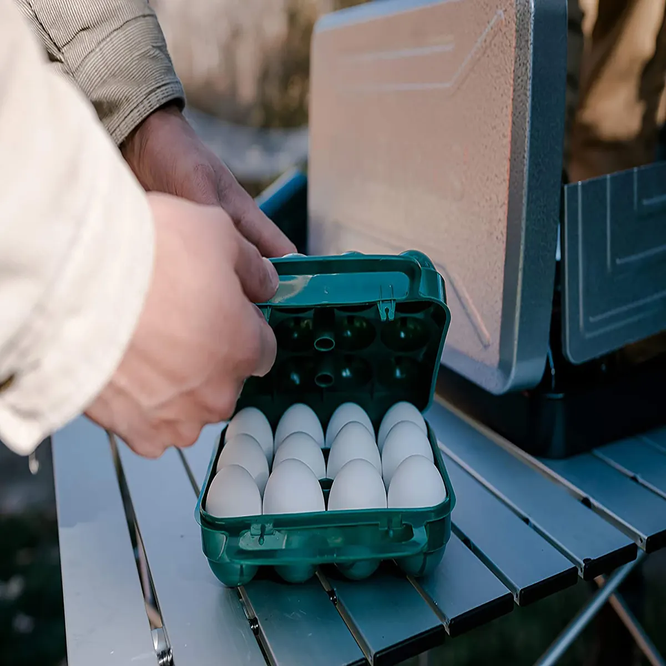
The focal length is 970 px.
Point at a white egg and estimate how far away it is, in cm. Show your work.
Position in the image: (403, 447)
Endpoints: (382, 475), (420, 428)
Size in pixels = √((420 - 382)² + (475 - 428)²) = 60 px
Physical size ≈ 4.8 cm
Depth = focal length · physical size / size in pixels = 970 · 4.8 / 60 = 77.6 cm
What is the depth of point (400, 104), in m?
0.93
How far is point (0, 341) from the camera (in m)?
0.53
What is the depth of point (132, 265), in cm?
56.0
